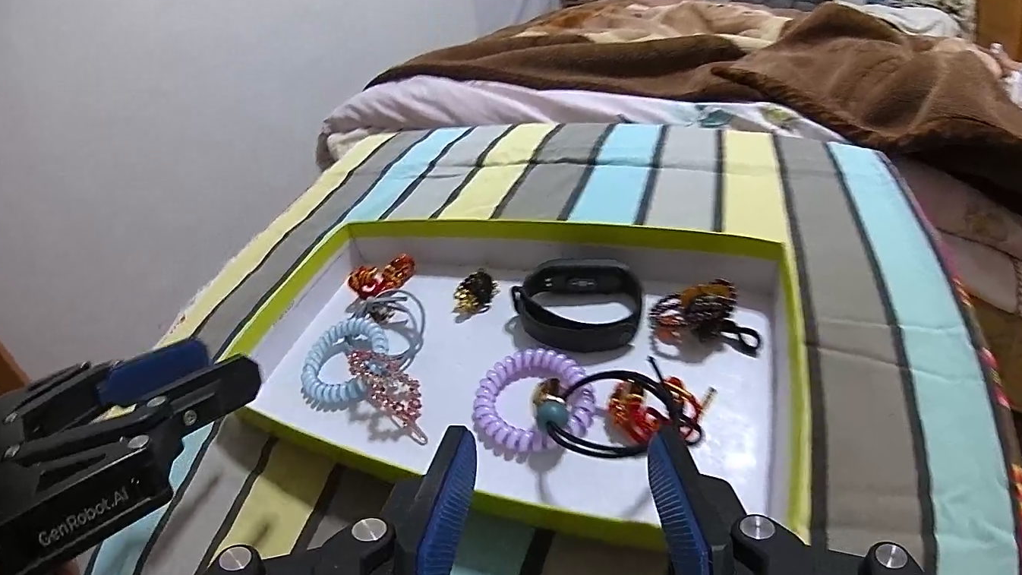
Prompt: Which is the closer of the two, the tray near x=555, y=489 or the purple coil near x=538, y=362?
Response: That would be the tray.

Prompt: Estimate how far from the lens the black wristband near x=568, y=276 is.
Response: I'd say 24.5 cm.

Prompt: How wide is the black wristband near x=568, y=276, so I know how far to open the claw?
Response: I'd estimate 6.6 cm.

